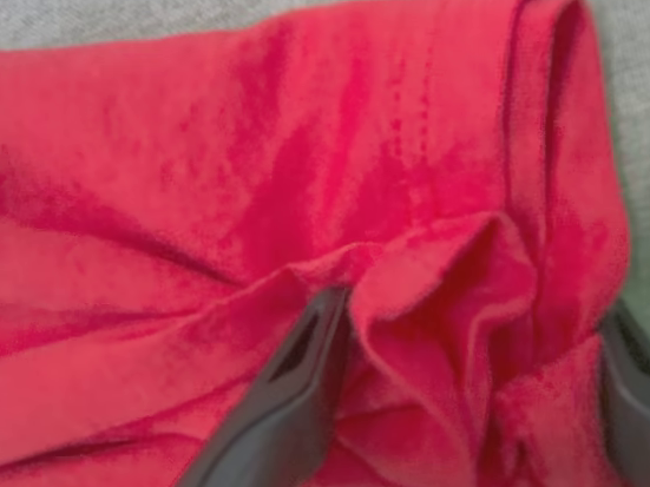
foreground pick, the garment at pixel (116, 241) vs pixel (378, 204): pixel (378, 204)
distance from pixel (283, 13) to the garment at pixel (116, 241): 51 millimeters
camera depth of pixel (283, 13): 104 millimeters
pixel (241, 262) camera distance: 107 millimeters
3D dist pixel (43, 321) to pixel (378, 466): 74 millimeters
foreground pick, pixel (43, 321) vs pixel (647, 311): pixel (647, 311)
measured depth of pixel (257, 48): 103 millimeters
